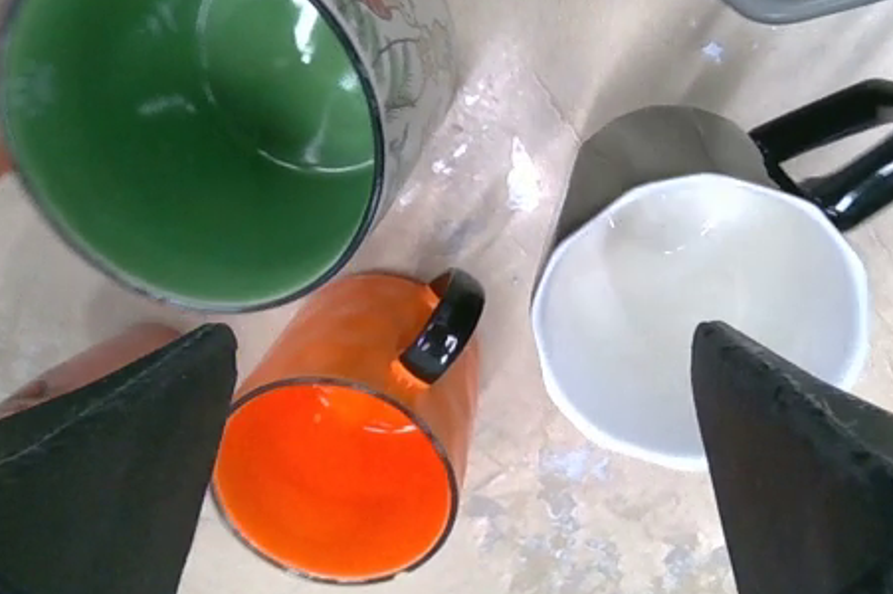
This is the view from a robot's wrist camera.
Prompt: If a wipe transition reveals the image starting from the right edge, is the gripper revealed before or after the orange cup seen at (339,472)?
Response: Before.

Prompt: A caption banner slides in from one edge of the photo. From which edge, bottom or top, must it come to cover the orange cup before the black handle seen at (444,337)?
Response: Bottom.

